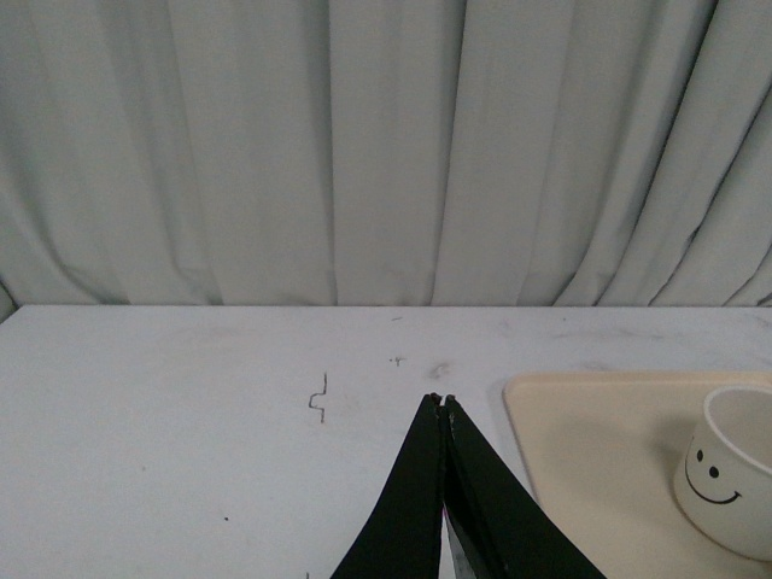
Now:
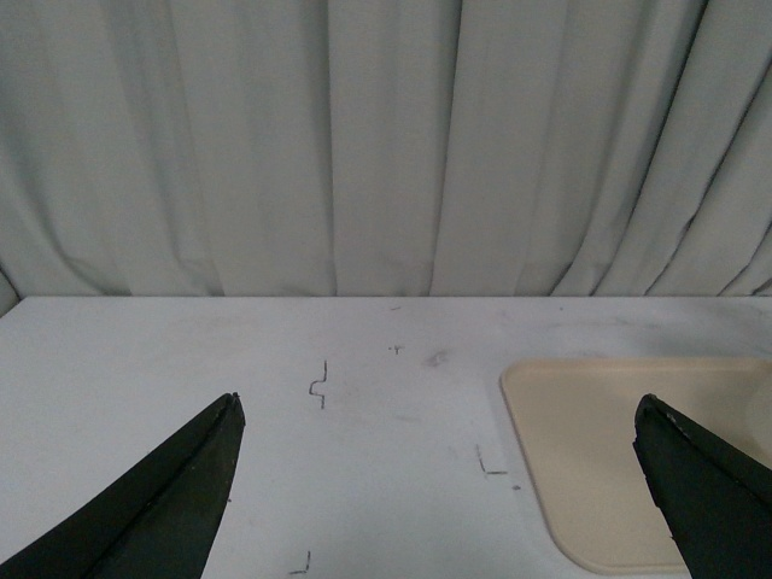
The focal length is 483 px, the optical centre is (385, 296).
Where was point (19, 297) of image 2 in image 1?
[16, 305]
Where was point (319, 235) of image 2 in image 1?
[319, 245]
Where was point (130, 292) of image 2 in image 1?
[128, 301]
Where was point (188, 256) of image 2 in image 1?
[187, 265]
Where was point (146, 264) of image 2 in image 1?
[144, 273]
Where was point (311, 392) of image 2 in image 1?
[311, 405]
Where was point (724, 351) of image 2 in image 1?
[730, 363]
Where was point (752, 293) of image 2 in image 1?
[757, 304]
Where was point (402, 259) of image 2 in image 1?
[403, 269]
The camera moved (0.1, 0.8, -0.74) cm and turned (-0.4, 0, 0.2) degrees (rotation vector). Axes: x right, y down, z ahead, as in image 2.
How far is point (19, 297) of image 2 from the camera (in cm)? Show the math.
In image 1: (16, 305)
Lens distortion: small
Corrected for the turn = (16, 305) rotated by (0.4, 0, -0.2) degrees = (16, 303)
Parallax in y = 303 - 297 = 6 px, too small to triangulate
Depth ≈ 61.8 cm
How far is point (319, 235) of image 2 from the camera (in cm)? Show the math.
In image 1: (319, 245)
Lens distortion: small
Corrected for the turn = (319, 245) rotated by (0.4, 0, -0.2) degrees = (319, 242)
Parallax in y = 242 - 235 = 7 px, too small to triangulate
Depth ≈ 56.2 cm
